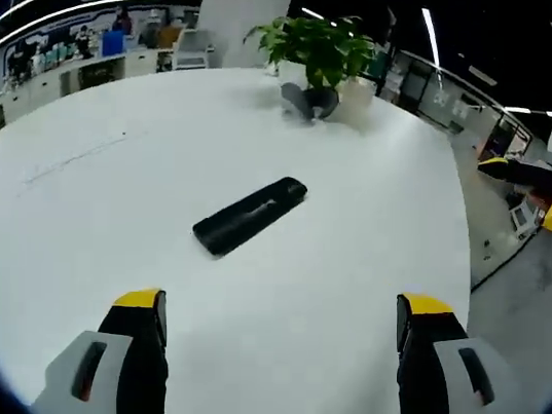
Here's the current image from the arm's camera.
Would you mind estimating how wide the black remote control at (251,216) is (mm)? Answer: approximately 42 mm
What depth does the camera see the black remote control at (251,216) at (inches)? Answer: approximately 9 in
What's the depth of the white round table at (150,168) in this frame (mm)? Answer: approximately 267 mm
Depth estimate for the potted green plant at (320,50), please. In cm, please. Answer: approximately 48 cm
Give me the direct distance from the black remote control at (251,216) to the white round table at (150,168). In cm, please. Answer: approximately 17 cm
